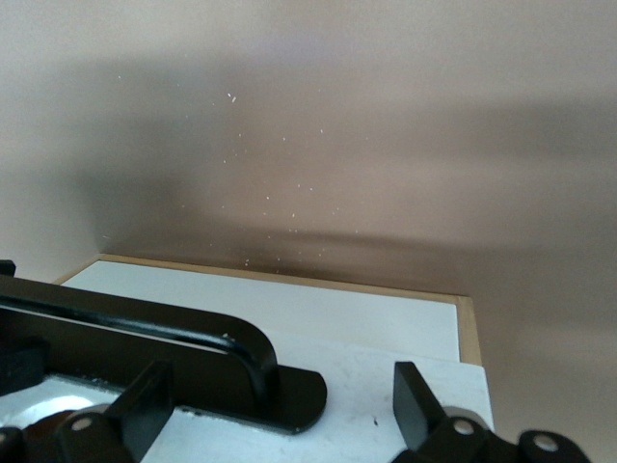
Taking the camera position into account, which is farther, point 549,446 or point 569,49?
point 569,49

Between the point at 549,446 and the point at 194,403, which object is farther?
the point at 194,403

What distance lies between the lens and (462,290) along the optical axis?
26.8 cm

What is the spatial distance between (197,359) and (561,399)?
28.3cm

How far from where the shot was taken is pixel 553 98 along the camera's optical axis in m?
0.20

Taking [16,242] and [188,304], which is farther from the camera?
[16,242]

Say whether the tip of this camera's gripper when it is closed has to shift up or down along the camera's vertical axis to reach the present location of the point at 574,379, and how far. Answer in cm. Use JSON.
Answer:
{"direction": "down", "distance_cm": 4.9}

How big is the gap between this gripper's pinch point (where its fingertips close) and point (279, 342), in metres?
0.02

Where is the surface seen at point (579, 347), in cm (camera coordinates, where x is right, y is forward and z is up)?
(19.1, 26.2, -8.1)

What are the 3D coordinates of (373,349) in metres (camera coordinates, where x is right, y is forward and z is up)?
(0.030, 0.180, -0.056)

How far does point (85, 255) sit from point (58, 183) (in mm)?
76

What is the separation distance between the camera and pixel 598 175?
0.21 meters

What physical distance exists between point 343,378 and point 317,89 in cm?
17.1

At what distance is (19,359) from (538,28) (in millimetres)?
298

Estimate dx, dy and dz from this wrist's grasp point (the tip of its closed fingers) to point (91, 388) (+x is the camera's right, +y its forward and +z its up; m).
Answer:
(-0.090, 0.006, -0.011)

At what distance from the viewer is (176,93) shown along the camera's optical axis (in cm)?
26.6

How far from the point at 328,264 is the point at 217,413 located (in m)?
0.16

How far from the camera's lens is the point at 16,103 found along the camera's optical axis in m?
0.31

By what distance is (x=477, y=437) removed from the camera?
9.8 centimetres

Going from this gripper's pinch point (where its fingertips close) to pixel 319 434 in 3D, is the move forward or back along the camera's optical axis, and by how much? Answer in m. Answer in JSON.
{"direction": "back", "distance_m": 0.021}

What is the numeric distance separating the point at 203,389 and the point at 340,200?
0.16 metres

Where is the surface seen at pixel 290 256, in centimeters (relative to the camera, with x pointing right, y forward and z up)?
(-1.6, 30.1, -1.9)

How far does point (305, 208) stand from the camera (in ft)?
0.91

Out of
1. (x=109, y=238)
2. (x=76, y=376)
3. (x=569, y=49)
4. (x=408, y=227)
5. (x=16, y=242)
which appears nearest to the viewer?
(x=76, y=376)

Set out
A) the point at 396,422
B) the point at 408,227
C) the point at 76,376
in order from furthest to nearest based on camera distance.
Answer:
the point at 408,227 → the point at 76,376 → the point at 396,422

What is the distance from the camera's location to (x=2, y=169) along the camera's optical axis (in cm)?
35.6

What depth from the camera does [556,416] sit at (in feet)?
0.97
